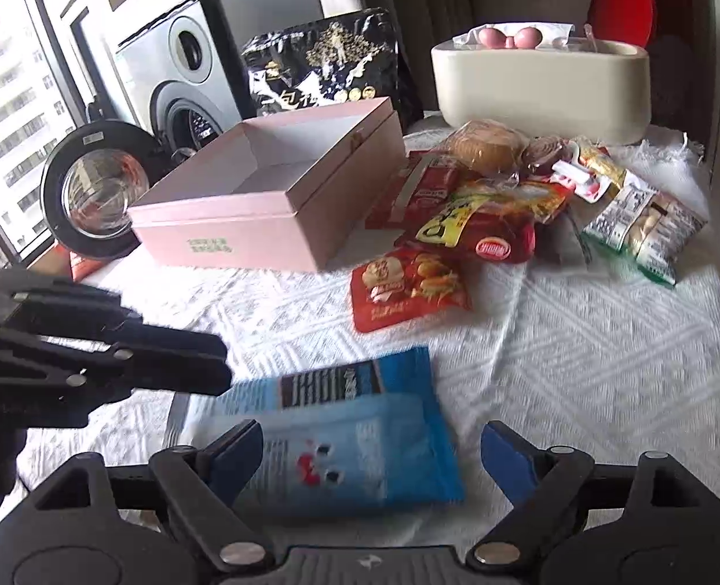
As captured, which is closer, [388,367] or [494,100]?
[388,367]

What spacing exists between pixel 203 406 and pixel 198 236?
0.16 metres

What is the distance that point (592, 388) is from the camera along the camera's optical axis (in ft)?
0.61

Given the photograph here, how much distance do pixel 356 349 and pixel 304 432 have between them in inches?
2.79

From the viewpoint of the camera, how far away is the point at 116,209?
4.317 feet

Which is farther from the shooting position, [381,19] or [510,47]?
[381,19]

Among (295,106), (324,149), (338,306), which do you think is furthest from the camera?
(295,106)

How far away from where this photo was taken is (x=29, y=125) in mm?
1745

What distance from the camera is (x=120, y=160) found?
123.2 centimetres

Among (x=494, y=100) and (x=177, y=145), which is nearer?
(x=494, y=100)

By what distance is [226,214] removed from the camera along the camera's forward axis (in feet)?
1.01

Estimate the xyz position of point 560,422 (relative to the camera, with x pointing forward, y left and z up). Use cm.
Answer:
(17.8, -9.3, -5.9)

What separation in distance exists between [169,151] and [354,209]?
3.974ft

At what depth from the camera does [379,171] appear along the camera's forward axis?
1.251 feet

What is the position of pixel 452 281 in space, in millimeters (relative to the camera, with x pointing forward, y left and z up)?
(250, -54, 7)

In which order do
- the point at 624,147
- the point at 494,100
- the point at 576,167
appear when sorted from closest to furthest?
the point at 576,167 → the point at 624,147 → the point at 494,100

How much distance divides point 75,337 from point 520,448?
191mm

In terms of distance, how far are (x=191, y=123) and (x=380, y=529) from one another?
4.479 ft

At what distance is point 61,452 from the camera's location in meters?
0.24

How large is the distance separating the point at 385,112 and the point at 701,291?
1.027ft

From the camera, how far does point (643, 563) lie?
4.3 cm

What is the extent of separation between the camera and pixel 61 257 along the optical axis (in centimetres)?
172.2

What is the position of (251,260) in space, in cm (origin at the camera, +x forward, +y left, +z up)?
(33.3, 8.5, 2.5)
